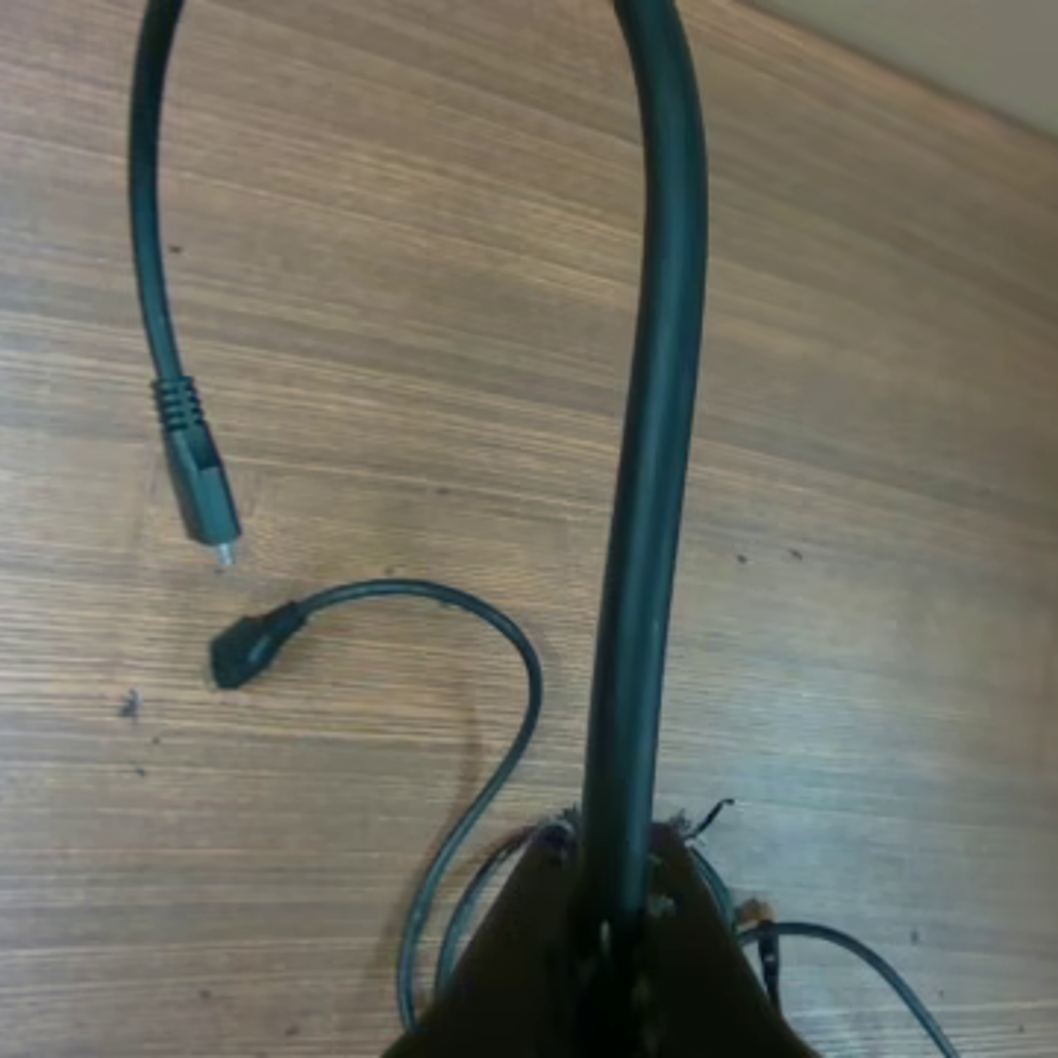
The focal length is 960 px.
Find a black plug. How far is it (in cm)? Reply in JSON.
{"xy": [245, 648], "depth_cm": 36.0}
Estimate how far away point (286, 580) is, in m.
0.380
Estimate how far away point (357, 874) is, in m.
0.384
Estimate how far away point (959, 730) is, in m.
0.519
